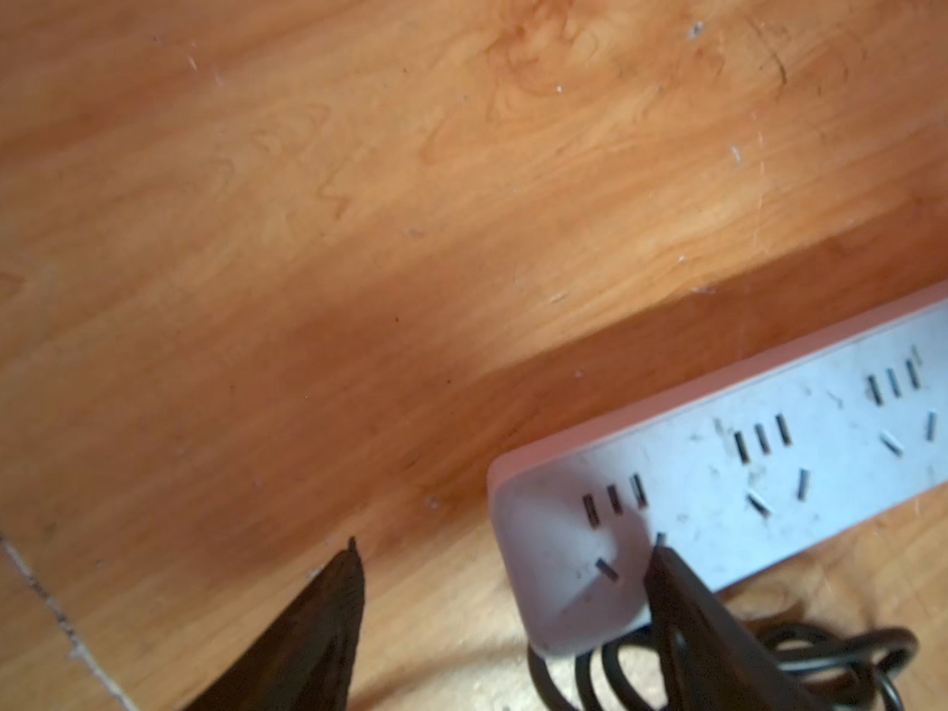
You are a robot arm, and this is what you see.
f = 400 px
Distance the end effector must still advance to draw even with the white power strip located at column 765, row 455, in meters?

Ignoring sideways offset, the white power strip located at column 765, row 455 is ahead of the fingertips along the gripper's axis by 0.017m.

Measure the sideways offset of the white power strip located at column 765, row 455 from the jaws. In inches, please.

The lateral move that lines the hand up with the white power strip located at column 765, row 455 is 2.6in to the right.

